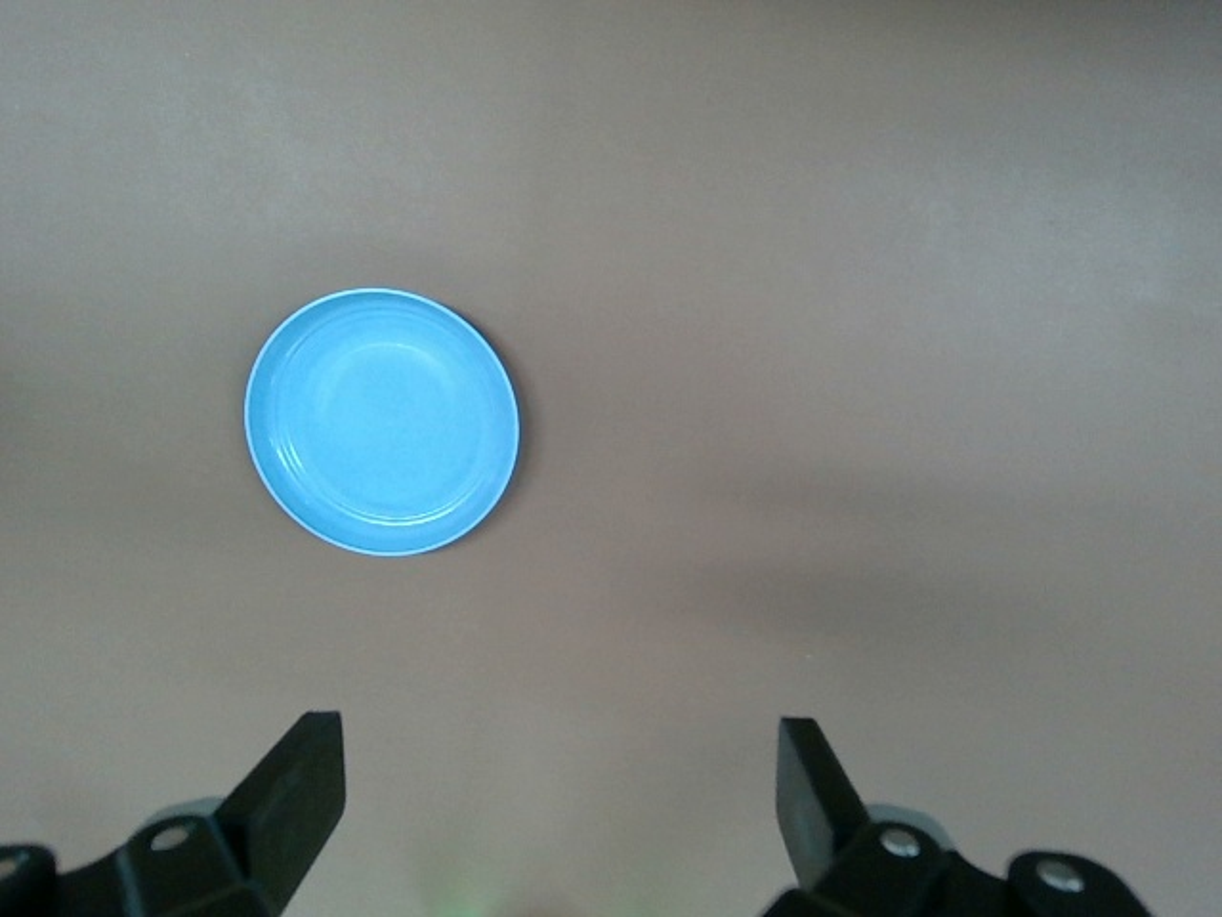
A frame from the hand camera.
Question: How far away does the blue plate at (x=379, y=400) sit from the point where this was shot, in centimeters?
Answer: 54.9 cm

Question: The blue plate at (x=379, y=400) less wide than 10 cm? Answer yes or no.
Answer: no

